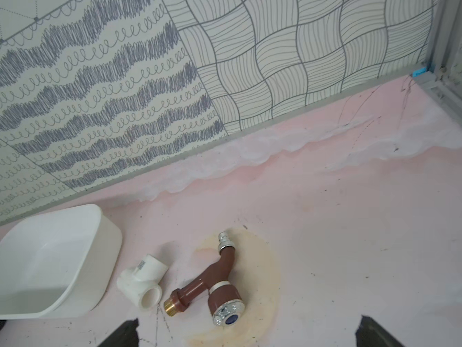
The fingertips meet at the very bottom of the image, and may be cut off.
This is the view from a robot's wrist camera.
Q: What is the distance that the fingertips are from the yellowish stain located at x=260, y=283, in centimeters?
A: 19.7 cm
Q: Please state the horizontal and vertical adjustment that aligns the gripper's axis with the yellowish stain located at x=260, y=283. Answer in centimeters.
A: right: 1.8 cm and down: 12.6 cm
